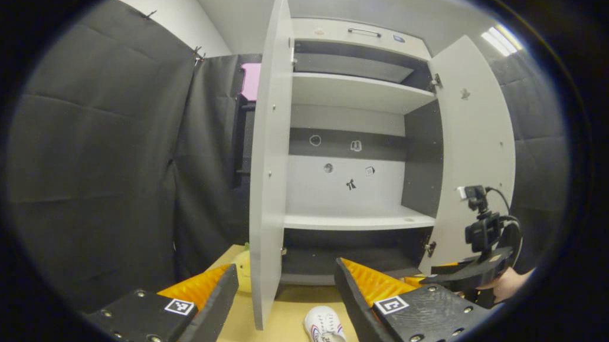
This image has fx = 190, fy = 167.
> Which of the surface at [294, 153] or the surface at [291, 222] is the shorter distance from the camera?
the surface at [291, 222]
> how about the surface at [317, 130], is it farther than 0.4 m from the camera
yes
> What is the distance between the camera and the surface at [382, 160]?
0.707 m
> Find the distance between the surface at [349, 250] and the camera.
0.661 m
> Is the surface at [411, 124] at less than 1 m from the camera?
yes
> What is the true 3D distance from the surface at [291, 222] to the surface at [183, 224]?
0.645 m
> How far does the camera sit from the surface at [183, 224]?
0.753 m
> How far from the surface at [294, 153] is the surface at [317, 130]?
0.132 m
